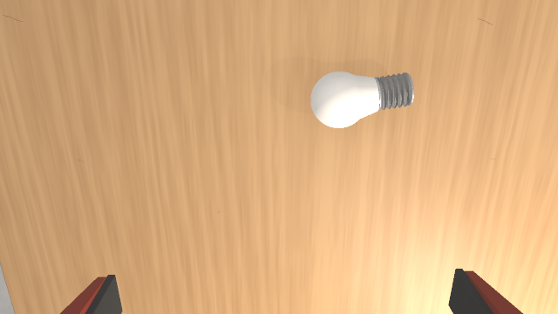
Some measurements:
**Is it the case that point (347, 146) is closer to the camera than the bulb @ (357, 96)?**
No.

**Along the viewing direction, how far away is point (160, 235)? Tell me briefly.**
The camera sees point (160, 235) at a depth of 36 centimetres.

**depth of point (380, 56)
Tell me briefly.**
Point (380, 56) appears at a camera distance of 31 centimetres.

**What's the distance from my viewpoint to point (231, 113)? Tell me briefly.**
Along the camera's viewing axis, point (231, 113) is 32 centimetres out.

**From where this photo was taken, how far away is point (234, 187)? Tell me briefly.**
From the lens, point (234, 187) is about 35 centimetres away.

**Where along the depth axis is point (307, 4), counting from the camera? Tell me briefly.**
Point (307, 4) sits 29 centimetres from the camera.

